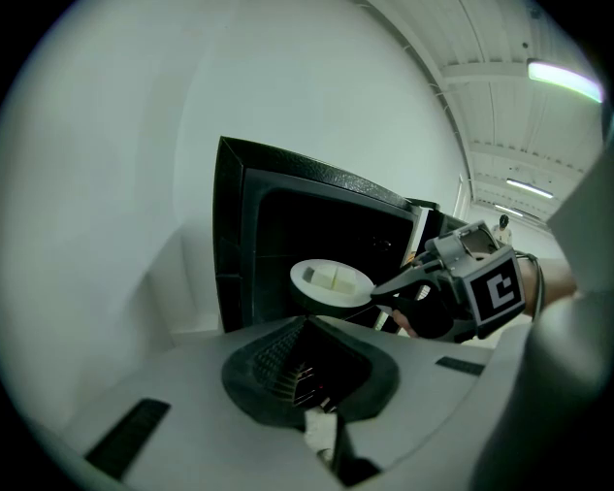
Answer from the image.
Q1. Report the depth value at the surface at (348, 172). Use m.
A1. 0.142 meters

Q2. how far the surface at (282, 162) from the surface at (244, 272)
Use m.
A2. 0.097 meters

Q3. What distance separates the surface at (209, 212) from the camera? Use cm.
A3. 46.7 centimeters

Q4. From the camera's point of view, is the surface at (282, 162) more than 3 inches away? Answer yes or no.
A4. yes

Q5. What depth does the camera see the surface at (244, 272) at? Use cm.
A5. 12.1 centimeters

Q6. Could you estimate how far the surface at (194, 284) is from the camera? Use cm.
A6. 52.2 centimeters

